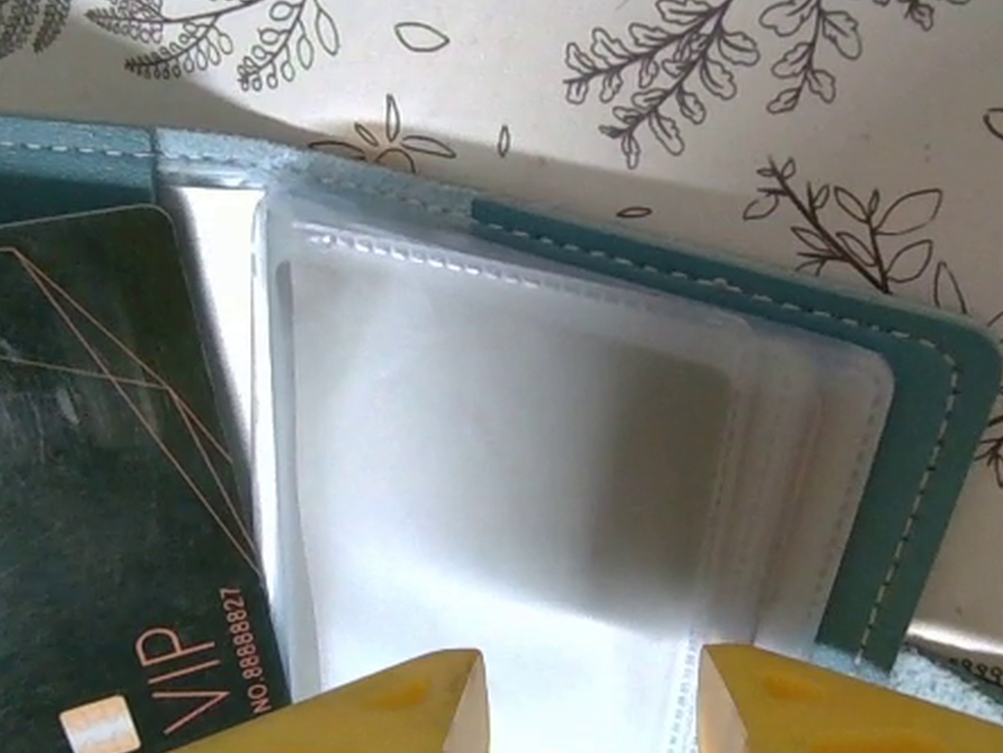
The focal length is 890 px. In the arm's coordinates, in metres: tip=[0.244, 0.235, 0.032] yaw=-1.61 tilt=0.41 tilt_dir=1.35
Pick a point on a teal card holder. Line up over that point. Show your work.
Teal card holder: pixel (938, 421)
Going straight down, the gripper lands at: (641, 602)
Offset right in the image ≈ 0.030 m
Offset up in the image ≈ 0.027 m
Image right, in the arm's axes = (cos(yaw), sin(yaw)) = (cos(-1.61), sin(-1.61)) = (-0.039, -0.999)
Image up, in the arm's axes = (-sin(yaw), cos(yaw)) = (0.999, -0.039)
Move = offset right × image right + offset up × image up = 0.030 × (-0.039, -0.999) + 0.027 × (0.999, -0.039) = (0.026, -0.031) m
New position = tip + move = (0.244, 0.235) + (0.026, -0.031) = (0.270, 0.204) m
Length of the move = √(0.026² + (-0.031)²) = 0.040 m
Lined up to begin with (within 0.02 m)? 0.040 ≥ 0.02, so no
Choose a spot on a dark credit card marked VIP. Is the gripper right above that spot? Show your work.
Dark credit card marked VIP: pixel (12, 489)
Going straight down, the gripper lands at: (641, 602)
Offset right in the image ≈ -0.076 m
Offset up in the image ≈ 0.012 m
Image right, in the arm's axes = (cos(yaw), sin(yaw)) = (cos(-1.61), sin(-1.61)) = (-0.039, -0.999)
Image up, in the arm's axes = (-sin(yaw), cos(yaw)) = (0.999, -0.039)
Move = offset right × image right + offset up × image up = -0.076 × (-0.039, -0.999) + 0.012 × (0.999, -0.039) = (0.015, 0.075) m
New position = tip + move = (0.244, 0.235) + (0.015, 0.075) = (0.259, 0.310) m
Length of the move = √(0.015² + 0.075²) = 0.076 m
Lined up (within 0.02 m)? 0.076 ≥ 0.02, so no
